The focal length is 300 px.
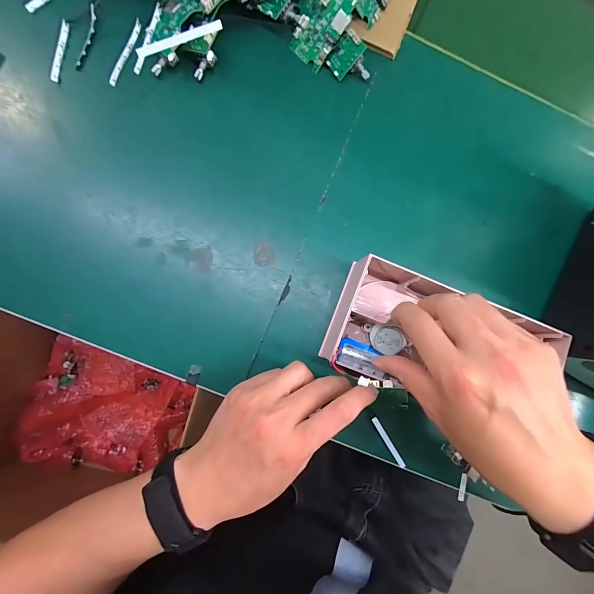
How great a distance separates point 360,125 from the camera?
325mm

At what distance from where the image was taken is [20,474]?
29.74 inches

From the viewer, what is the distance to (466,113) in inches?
13.02

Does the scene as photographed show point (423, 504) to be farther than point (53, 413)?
No

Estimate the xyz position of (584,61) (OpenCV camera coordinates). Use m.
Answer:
(0.385, -0.315, 0.405)

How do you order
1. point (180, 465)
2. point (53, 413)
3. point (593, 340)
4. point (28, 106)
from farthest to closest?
point (53, 413), point (28, 106), point (593, 340), point (180, 465)

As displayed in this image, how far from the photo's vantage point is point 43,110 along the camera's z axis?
0.291 meters

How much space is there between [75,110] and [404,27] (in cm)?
35.4

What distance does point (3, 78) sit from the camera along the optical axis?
0.291 m

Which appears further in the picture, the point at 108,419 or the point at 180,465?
the point at 108,419

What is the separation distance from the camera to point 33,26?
0.296 metres

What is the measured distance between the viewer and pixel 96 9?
0.977 ft

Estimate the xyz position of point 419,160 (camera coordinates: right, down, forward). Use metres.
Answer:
(0.132, -0.146, 0.325)

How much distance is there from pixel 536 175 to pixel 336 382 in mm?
327

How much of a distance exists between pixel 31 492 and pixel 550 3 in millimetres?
1376

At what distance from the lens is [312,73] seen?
12.78 inches

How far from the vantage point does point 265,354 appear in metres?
0.298

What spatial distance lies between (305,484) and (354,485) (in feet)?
0.219

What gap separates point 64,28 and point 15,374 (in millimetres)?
830

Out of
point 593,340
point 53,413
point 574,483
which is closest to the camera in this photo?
point 574,483

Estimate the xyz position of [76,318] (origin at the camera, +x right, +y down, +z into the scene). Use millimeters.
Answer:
(-205, 20, 283)

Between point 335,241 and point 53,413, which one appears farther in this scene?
point 53,413

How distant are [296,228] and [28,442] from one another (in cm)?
96.9
